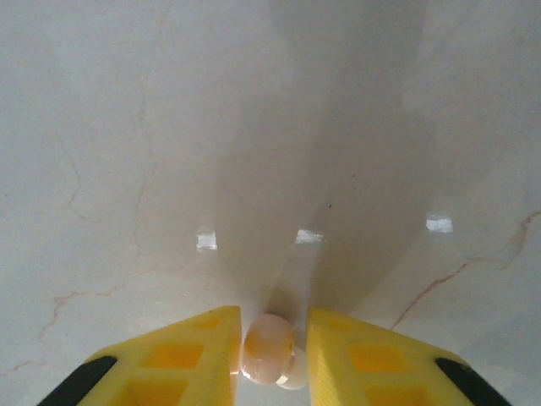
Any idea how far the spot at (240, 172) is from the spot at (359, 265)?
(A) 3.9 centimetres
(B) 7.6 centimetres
A
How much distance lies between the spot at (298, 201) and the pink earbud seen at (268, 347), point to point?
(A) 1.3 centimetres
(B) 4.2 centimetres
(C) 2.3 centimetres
B
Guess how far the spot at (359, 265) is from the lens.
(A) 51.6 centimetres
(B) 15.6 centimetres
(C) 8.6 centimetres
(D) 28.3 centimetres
C
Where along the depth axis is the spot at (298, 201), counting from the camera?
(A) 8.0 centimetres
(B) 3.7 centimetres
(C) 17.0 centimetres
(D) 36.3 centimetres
A
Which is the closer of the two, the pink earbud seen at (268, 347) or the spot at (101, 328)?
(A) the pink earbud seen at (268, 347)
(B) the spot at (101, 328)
A
